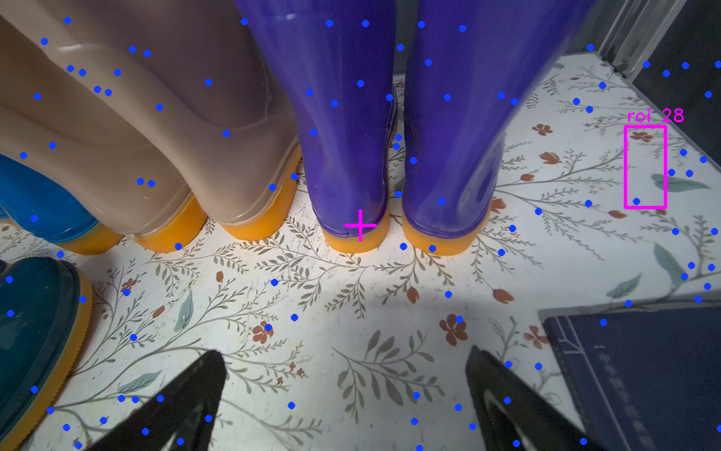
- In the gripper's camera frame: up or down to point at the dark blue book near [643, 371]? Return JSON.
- {"answer": "down"}
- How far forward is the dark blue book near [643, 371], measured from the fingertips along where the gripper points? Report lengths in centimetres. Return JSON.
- {"answer_cm": 1.9}
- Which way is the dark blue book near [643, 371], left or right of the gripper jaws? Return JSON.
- {"answer": "right"}
